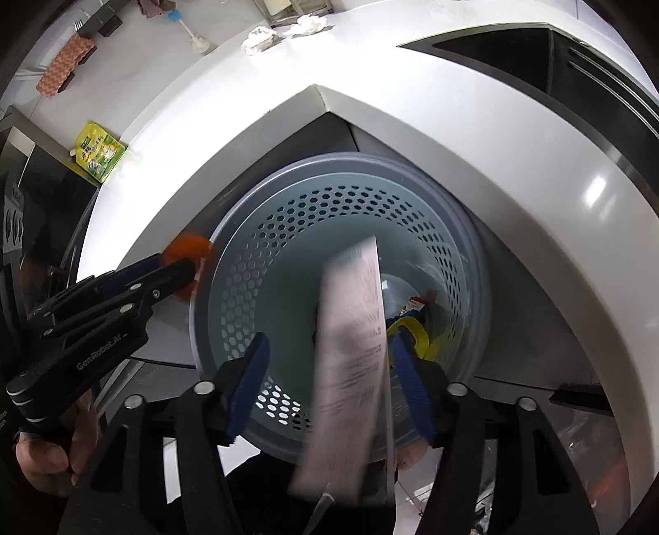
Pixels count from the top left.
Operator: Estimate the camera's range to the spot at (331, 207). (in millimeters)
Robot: Approximately 280 millimeters.
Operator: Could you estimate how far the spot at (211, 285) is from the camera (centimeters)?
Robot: I'd estimate 25 centimeters.
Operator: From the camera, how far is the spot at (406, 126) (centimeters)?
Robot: The depth is 12 centimeters.
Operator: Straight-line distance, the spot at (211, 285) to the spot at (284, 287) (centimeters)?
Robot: That's roughly 12 centimeters.
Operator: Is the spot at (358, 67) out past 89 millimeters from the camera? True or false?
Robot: True
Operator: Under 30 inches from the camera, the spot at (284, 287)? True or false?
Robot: True
